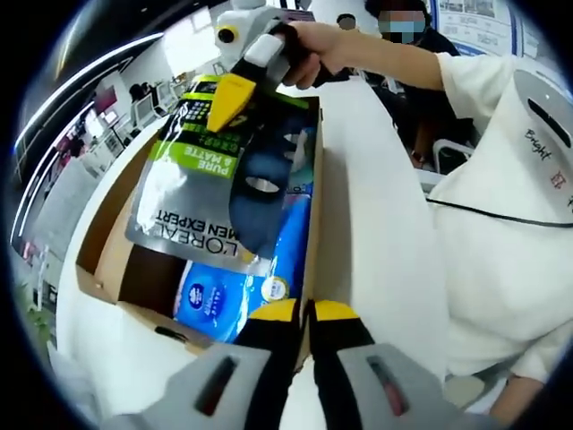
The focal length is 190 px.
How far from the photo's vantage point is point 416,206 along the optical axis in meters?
0.21

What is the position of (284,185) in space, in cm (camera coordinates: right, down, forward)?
(-1.3, -2.6, 14.9)

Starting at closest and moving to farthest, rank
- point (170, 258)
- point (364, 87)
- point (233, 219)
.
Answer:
point (233, 219) < point (170, 258) < point (364, 87)

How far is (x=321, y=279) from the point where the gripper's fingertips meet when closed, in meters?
0.06

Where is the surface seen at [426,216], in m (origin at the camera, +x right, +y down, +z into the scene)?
(0.161, -0.002, 0.203)

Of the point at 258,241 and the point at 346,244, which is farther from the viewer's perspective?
the point at 346,244

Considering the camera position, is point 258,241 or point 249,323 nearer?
point 249,323

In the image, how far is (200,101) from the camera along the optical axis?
0.12 m

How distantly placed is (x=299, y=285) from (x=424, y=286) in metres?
0.14

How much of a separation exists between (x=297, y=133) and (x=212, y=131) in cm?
7.2

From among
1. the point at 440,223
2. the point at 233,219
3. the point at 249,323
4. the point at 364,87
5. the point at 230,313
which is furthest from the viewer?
the point at 364,87

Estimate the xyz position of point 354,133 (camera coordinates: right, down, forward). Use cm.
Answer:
(10.1, -15.9, 32.0)

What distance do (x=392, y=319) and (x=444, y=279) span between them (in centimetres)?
7.7

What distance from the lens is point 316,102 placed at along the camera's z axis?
22.4 cm

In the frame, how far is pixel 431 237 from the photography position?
0.611 ft

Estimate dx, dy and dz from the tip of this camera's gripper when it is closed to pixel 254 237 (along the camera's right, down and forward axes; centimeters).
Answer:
(-3.1, -3.6, 1.1)

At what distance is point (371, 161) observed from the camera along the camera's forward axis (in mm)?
268

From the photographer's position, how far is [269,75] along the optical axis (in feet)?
0.42

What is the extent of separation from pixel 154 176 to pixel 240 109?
8.3cm

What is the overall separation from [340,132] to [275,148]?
0.23 m

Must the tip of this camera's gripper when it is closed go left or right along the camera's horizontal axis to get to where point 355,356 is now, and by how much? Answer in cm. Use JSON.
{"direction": "right", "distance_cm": 2.4}

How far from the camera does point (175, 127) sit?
11.4 cm

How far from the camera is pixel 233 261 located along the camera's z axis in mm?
128

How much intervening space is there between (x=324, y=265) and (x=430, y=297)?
0.12m

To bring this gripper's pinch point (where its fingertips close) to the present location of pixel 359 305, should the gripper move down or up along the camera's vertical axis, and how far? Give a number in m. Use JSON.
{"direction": "down", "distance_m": 0.033}

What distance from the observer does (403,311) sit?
0.15 m

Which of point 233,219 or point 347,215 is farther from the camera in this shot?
point 347,215
